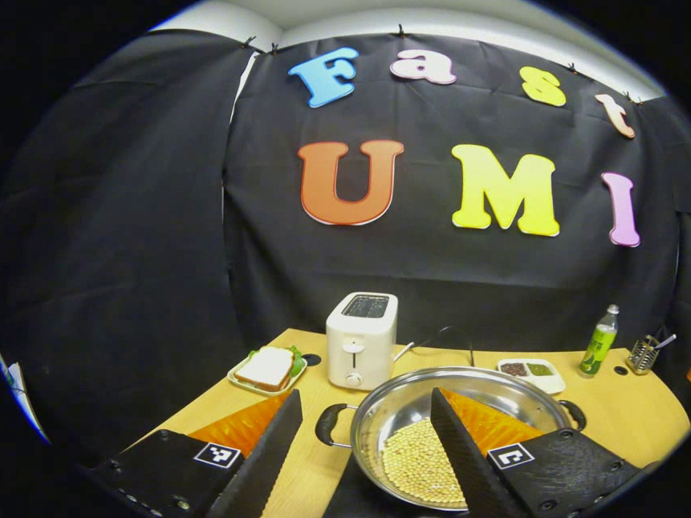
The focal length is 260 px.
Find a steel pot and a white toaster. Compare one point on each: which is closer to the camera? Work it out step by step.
Steel pot: pixel (473, 383), depth ≈ 35.0 cm
White toaster: pixel (363, 319), depth ≈ 46.1 cm
Depths: 35.0 < 46.1
Closer to the camera: steel pot
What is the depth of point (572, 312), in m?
0.641
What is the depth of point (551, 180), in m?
0.611
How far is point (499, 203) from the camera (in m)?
0.666
